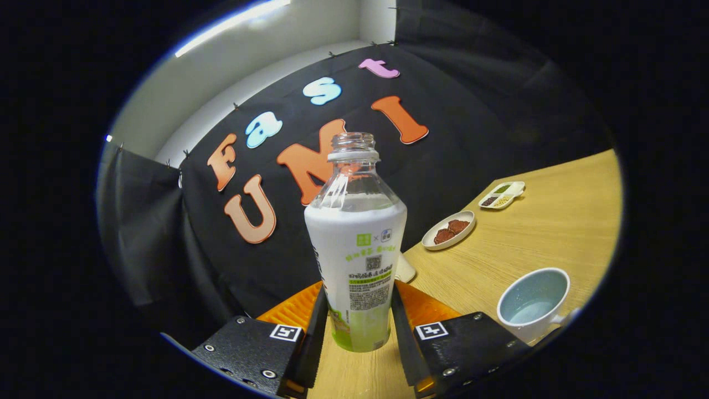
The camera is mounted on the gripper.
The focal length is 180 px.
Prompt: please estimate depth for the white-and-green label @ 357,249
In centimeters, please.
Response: It's 8.4 centimeters away.

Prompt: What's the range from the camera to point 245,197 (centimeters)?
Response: Its depth is about 70.2 centimeters.

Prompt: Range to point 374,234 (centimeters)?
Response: Roughly 8.3 centimeters.

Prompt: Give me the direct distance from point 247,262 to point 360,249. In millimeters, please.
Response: Around 835 millimeters, point to point.

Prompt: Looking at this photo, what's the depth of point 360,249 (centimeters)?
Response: 8.4 centimeters or so.

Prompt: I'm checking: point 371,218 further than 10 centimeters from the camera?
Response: No

